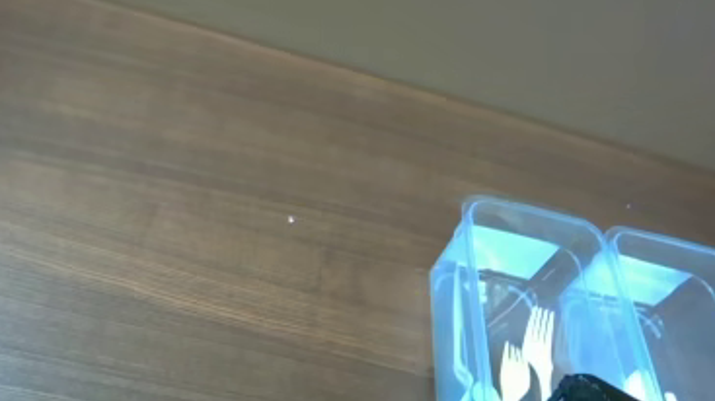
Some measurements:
How much distance separates the camera from the point at (176, 24)?
A. 29.4 inches B. 6.7 inches C. 14.0 inches
A
how far is the point at (684, 98) from the point at (176, 24) in real life
A. 12.2 inches B. 24.0 inches
B
i need the depth for the point at (336, 92)
A. 16.7 inches B. 29.7 inches C. 9.4 inches
B
